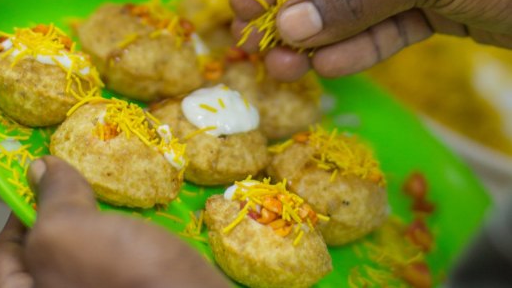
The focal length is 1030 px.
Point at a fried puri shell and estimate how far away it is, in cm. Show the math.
Location: (115, 162)
Endpoints: (59, 127), (174, 198)
Apparent span = √((174 - 59)² + (198 - 127)²) = 135 px
Actual span ≈ 5.0 cm
Depth = focal length · actual span / apparent span = 1030 · 5.0 / 135 = 38.1 cm
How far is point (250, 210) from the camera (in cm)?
38.0
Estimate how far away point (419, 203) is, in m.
0.470
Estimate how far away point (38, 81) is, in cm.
39.6
